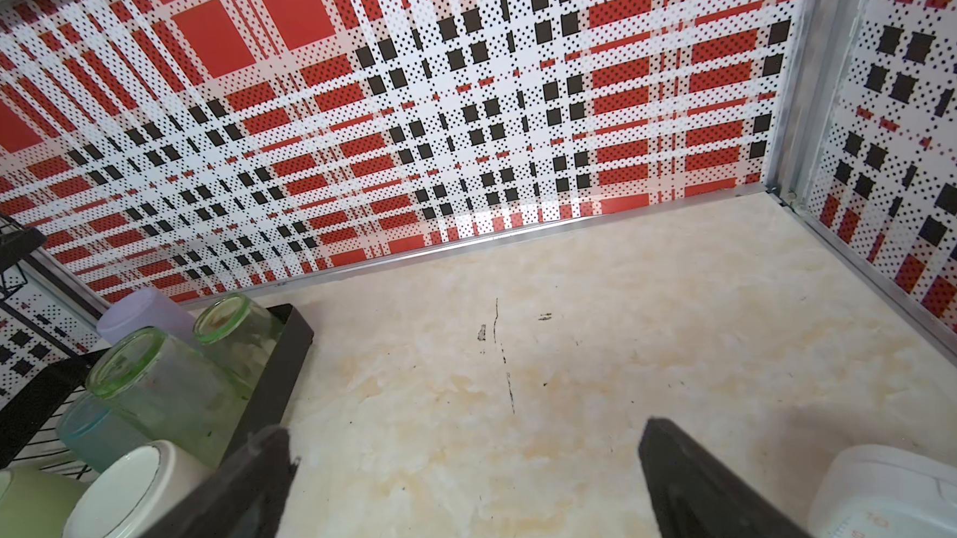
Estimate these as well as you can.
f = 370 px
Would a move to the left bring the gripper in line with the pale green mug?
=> Yep
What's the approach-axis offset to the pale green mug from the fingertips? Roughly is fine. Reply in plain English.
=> Something like 10 cm.
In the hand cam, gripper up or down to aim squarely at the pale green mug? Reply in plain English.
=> That's a move down.
